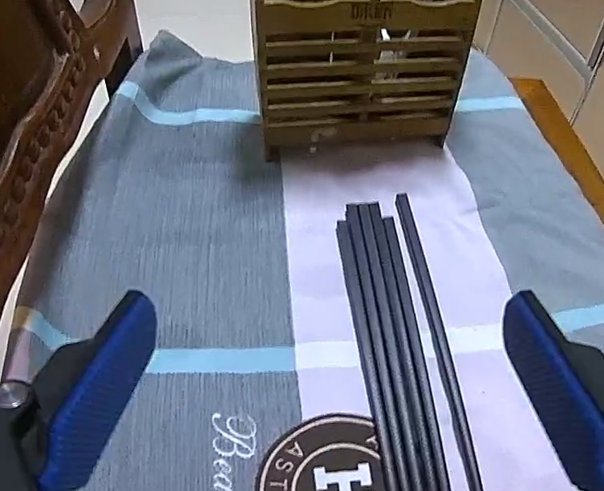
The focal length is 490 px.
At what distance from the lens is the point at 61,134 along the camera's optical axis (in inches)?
10.21

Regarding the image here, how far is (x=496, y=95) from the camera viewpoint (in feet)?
1.283

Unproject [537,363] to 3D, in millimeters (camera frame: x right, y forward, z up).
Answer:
(48, 93, -26)

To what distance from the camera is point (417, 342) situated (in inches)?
10.37

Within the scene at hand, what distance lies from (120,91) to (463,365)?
309 mm

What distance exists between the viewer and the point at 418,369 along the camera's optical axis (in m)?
0.254

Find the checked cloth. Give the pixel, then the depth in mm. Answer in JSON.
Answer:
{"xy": [184, 214], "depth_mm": 323}

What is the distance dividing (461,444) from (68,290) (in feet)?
0.769

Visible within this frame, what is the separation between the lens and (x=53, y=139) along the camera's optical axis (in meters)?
0.252

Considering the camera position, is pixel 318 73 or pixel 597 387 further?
pixel 318 73

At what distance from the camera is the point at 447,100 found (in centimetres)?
33.0

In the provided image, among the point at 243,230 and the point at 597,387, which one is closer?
the point at 597,387

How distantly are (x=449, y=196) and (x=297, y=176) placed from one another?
0.352ft

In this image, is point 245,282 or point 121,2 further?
point 121,2

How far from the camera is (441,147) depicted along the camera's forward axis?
14.18 inches

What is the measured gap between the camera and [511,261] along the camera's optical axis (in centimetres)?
29.5

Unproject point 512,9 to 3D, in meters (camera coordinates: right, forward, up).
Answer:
(0.489, 0.971, 0.534)

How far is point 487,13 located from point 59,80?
116.4 cm
